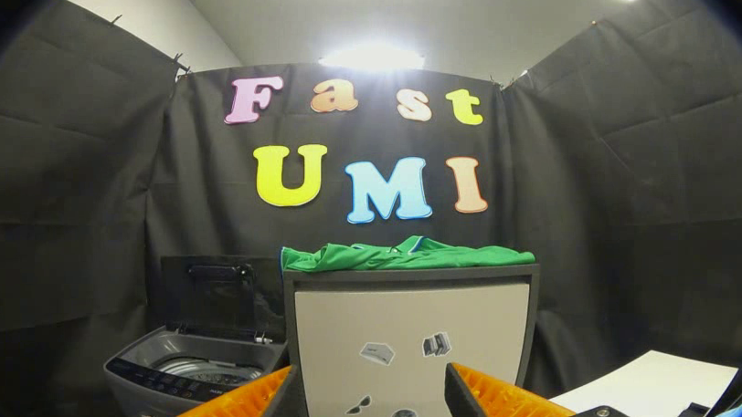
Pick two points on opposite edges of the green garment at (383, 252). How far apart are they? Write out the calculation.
Physical span ≈ 40.6 cm
Edge pixels: (281, 256), (511, 249)
Span in pixels = √((511 - 281)² + (256 - 249)²) = 230 px
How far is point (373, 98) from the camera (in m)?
1.331
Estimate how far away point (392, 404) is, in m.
0.446
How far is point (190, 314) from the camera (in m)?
0.686
